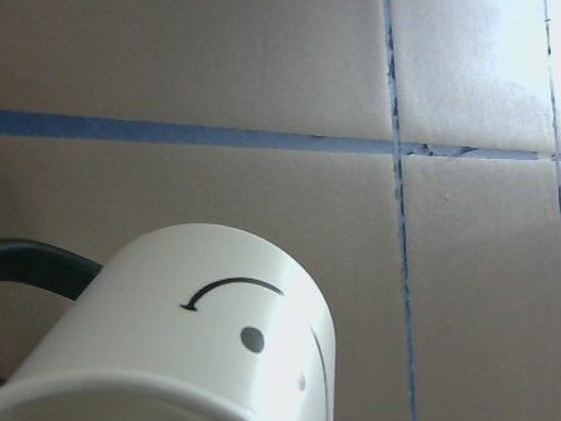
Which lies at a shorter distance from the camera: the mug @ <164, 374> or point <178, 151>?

the mug @ <164, 374>

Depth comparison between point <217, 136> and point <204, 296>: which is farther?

point <217, 136>

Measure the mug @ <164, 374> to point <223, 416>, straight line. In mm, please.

approx. 14 mm

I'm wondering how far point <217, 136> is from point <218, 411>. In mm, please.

approx. 225 mm

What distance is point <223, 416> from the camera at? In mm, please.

approx. 123 mm

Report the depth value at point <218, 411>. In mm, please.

approx. 123 mm

